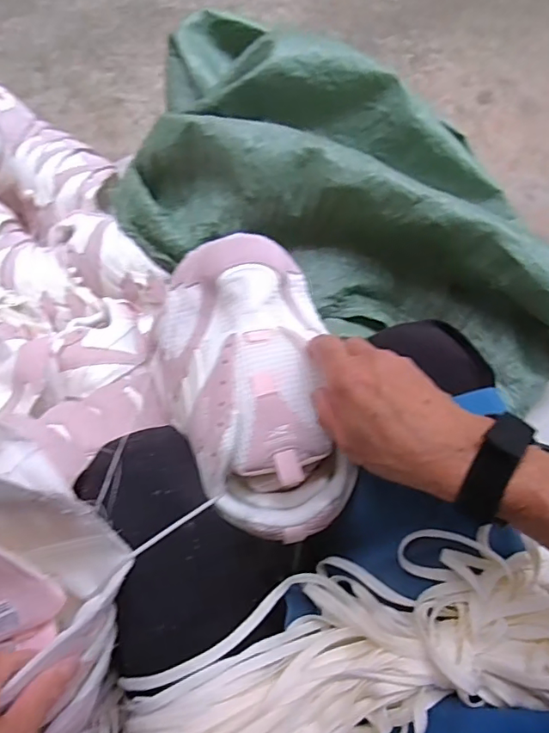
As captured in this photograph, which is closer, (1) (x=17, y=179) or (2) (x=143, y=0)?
(1) (x=17, y=179)

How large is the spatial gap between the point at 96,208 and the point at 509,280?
62.2 centimetres

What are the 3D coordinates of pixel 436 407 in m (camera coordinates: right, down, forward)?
(0.092, 0.025, 0.287)

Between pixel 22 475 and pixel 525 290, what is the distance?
0.607 m

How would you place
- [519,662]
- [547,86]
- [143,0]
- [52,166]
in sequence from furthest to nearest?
[143,0], [547,86], [52,166], [519,662]

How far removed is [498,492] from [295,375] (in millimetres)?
165

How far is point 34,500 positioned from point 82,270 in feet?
1.746

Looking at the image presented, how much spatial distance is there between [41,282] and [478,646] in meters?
0.732

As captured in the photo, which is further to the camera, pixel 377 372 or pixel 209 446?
pixel 209 446

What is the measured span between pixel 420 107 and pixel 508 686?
2.420 ft

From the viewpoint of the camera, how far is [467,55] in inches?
42.31

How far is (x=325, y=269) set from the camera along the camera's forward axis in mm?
751

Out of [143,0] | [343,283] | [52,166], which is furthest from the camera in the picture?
[143,0]

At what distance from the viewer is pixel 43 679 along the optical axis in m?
0.294

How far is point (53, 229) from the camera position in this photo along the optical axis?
33.73 inches

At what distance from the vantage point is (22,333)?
674 millimetres

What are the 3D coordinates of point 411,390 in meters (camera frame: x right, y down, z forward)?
(0.080, 0.015, 0.297)

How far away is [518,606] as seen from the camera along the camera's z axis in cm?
31.1

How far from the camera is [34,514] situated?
307mm

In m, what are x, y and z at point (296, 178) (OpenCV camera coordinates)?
(0.030, -0.236, 0.695)

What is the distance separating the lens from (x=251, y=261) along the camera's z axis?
416 mm

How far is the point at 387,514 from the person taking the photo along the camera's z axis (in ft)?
1.230

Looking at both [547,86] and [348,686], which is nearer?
[348,686]
